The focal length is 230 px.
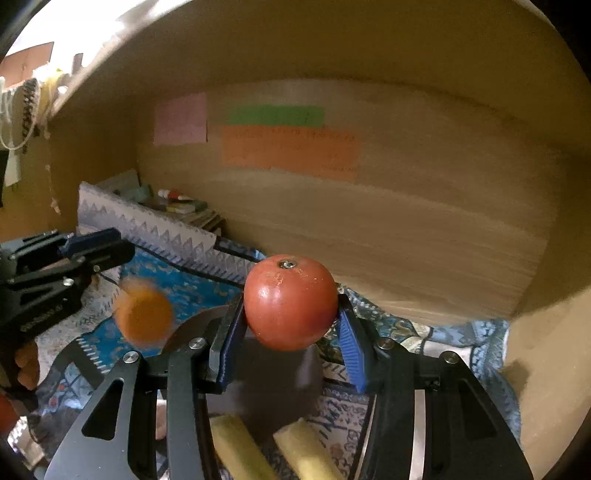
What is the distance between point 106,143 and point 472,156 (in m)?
0.61

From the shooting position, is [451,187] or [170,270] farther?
[170,270]

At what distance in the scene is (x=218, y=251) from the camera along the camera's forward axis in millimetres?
321

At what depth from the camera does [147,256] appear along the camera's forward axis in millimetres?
288

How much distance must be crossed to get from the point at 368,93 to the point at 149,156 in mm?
422

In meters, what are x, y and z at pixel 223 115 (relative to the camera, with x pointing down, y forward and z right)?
(-0.193, 0.290, -0.098)

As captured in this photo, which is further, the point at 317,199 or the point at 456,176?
the point at 317,199

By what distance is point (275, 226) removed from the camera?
1.124 ft

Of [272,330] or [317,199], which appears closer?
[272,330]

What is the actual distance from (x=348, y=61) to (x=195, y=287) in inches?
13.95

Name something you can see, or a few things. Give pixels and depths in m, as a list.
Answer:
- dark plate (273, 372): 0.240 m
- red tomato (290, 301): 0.091 m
- patterned blue cloth (192, 284): 0.314 m

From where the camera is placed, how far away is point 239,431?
0.14 meters

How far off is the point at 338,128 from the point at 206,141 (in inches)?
8.19

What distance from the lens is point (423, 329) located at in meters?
0.26

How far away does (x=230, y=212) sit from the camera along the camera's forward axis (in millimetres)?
367

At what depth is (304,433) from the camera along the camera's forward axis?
14.5cm

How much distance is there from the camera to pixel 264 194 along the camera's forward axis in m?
0.33

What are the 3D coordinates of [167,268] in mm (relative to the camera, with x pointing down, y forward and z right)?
(35, 298, -177)
